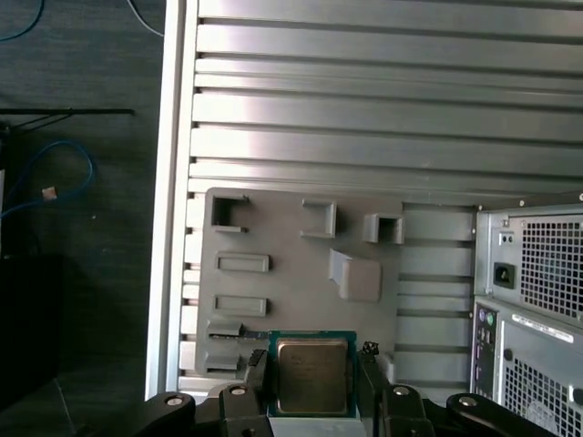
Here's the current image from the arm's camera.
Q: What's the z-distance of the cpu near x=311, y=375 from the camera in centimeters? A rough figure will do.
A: 15 cm.
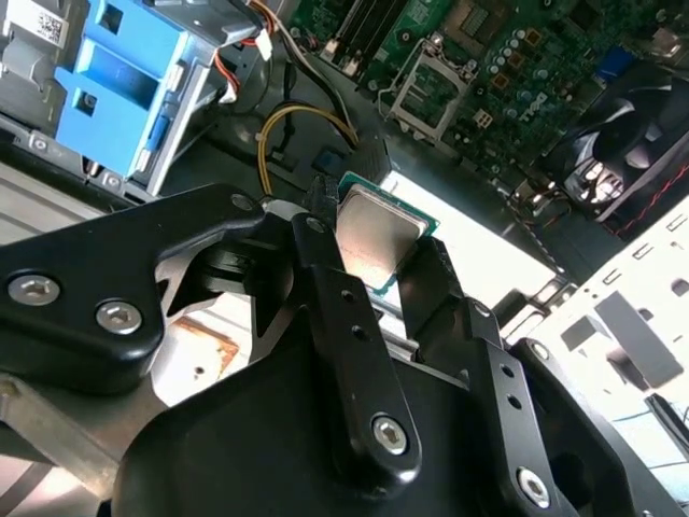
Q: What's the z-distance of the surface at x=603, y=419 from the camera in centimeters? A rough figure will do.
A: 10 cm.
